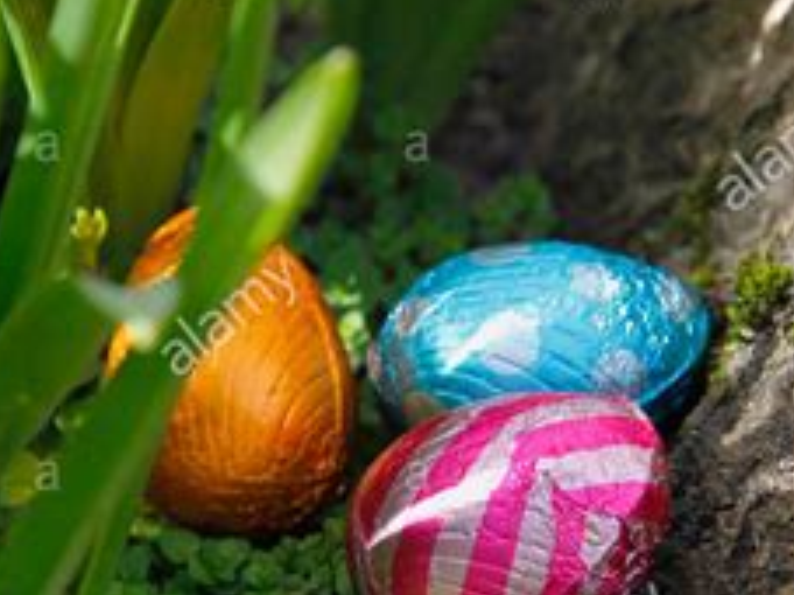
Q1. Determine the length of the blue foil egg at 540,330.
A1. 4.1 centimetres, roughly.

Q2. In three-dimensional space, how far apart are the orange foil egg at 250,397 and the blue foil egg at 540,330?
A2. Around 3.6 centimetres, point to point.

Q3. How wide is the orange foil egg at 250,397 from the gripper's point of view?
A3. Approximately 3.0 centimetres.

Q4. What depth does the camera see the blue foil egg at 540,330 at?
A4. About 42.4 centimetres.

